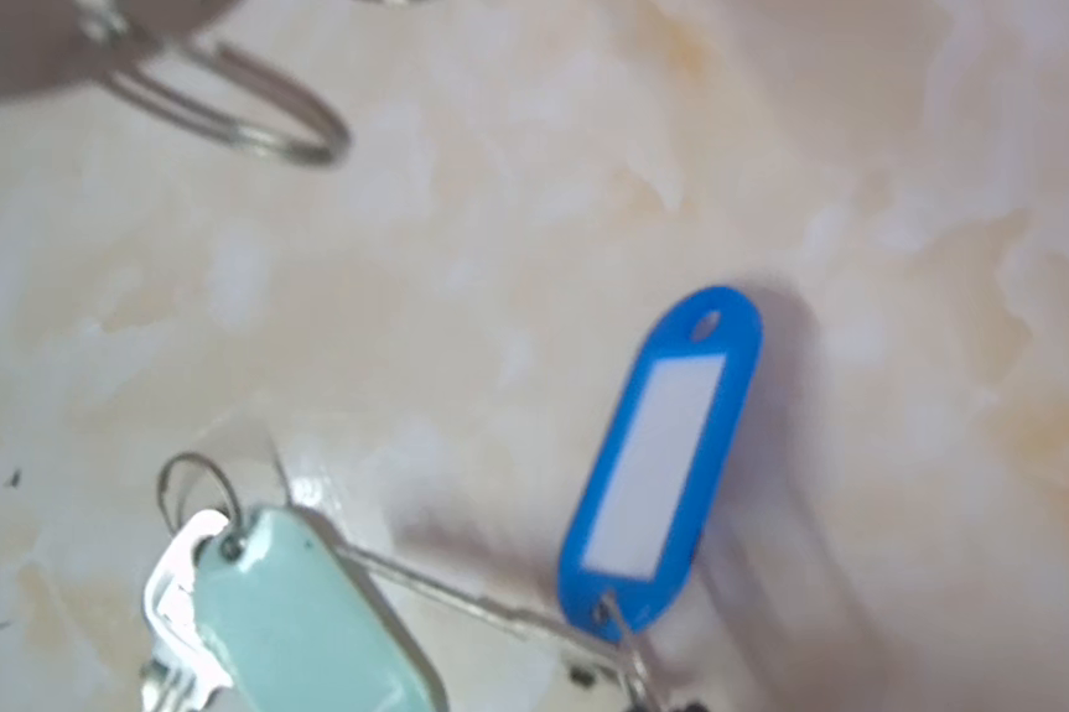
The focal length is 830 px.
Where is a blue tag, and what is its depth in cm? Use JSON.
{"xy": [645, 507], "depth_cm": 11.7}
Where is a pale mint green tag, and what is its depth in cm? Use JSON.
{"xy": [307, 635], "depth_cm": 12.8}
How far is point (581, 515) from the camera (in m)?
0.122
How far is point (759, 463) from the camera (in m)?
0.123
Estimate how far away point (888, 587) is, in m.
0.116
